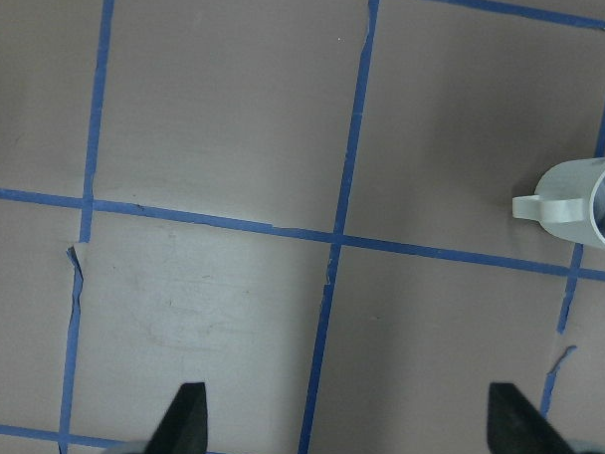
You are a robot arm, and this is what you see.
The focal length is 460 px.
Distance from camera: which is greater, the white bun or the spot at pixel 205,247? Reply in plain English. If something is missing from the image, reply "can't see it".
can't see it

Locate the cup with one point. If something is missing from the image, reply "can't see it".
585,202

